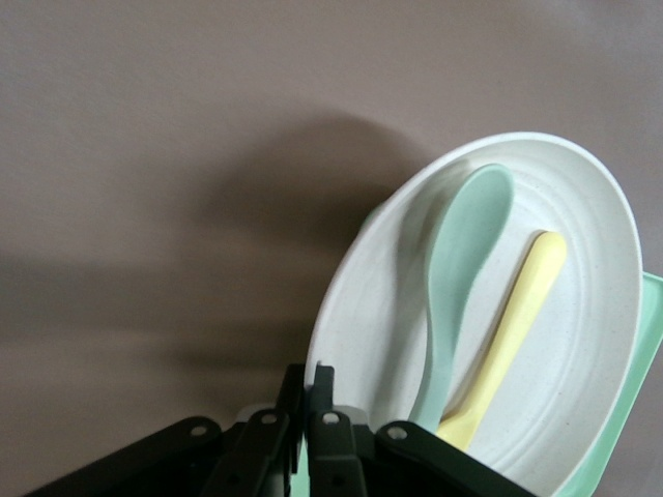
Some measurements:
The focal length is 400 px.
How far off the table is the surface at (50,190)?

About 0.0 inches

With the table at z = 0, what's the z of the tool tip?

About 3.0 inches

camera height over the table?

About 8.3 inches

